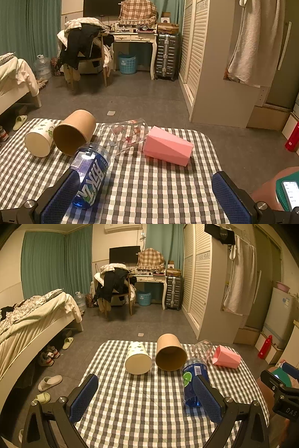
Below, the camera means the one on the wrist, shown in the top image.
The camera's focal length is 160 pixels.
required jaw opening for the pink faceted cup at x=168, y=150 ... 6.0 cm
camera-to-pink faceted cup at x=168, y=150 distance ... 31.3 cm
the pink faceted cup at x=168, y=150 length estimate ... 9.8 cm
